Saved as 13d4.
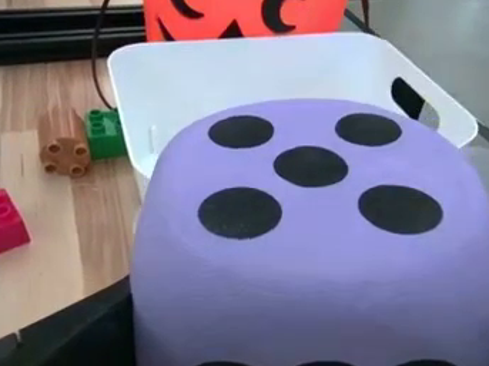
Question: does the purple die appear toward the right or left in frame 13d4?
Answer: right

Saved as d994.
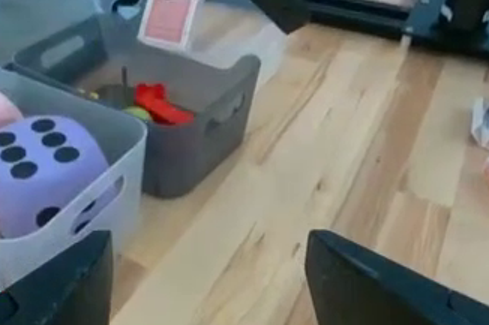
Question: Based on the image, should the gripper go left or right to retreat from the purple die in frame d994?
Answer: right

